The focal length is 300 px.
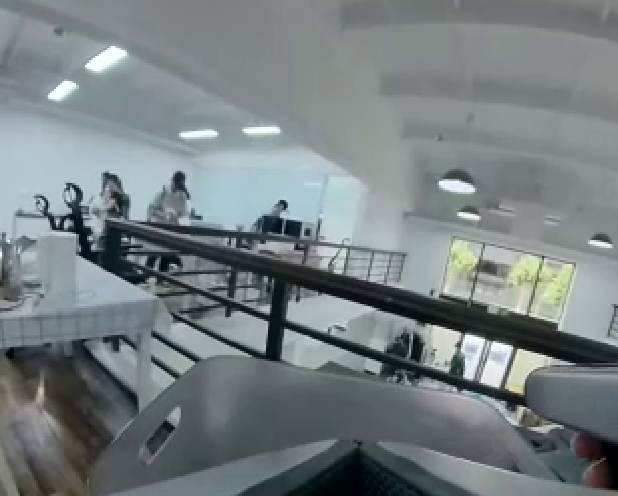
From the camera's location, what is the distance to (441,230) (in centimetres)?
662.8

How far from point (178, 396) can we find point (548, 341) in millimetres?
905

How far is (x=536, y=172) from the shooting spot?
5.034 meters

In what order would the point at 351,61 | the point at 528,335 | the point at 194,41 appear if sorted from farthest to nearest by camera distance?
the point at 351,61 > the point at 194,41 > the point at 528,335

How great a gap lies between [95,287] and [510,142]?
19.162ft

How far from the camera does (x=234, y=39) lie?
2.355 metres

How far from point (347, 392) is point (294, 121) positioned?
338.6 centimetres

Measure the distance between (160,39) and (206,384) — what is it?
7.840ft

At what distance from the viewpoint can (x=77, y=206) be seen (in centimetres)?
212.2

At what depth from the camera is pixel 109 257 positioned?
6.287 feet

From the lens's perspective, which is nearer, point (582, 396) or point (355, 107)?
point (582, 396)

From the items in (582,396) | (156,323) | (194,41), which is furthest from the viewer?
(194,41)

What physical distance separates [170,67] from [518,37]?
11.574ft

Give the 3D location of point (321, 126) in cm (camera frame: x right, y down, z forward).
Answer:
(12.7, -152.3, 372.9)

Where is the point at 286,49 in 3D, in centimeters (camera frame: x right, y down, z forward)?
(-26.3, -200.3, 287.4)

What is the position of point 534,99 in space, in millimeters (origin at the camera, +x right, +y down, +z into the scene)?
(3104, -2246, 3485)

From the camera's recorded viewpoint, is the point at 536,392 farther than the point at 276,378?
No

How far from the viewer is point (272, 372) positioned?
343 mm

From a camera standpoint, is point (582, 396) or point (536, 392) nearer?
point (582, 396)

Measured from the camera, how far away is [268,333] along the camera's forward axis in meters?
1.180

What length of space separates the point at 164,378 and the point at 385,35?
4.308 metres

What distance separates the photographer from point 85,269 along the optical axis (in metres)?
1.524

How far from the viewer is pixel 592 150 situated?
12.095 ft
